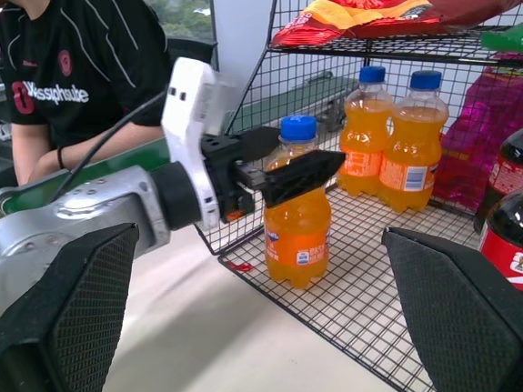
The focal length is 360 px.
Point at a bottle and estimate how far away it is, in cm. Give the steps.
Position in the image: (412, 155)
Edges: (401, 212), (430, 70)
Apparent size = √((430 - 401)² + (212 - 70)²) = 145 px
Real size ≈ 15.8 cm
Distance = focal length · real size / apparent size = 360 · 15.8 / 145 = 39.2 cm
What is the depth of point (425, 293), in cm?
8.2
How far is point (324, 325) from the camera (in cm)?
31.0
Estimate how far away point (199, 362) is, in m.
0.291
